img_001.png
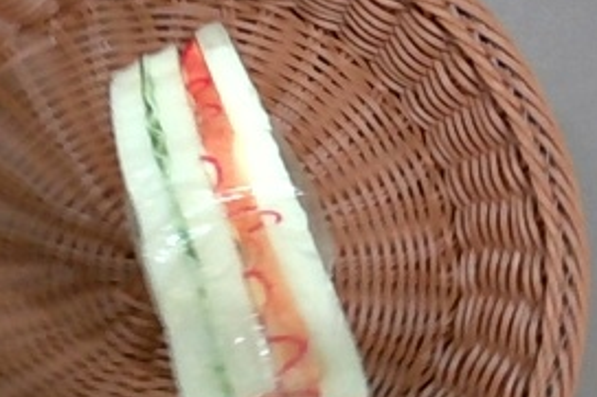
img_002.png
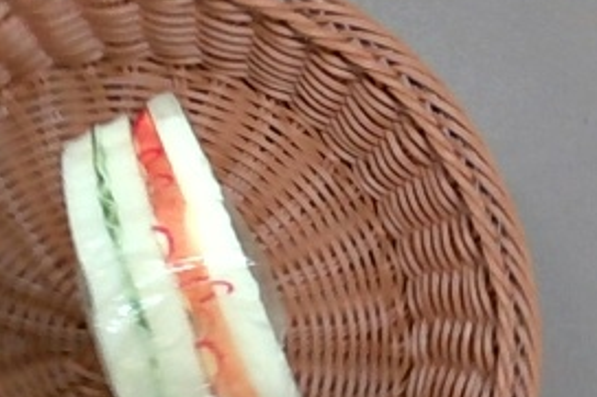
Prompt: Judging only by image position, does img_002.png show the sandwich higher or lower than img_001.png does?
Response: Lower

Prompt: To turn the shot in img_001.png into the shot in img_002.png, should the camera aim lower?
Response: No

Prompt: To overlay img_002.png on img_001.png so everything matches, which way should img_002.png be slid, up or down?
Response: Up

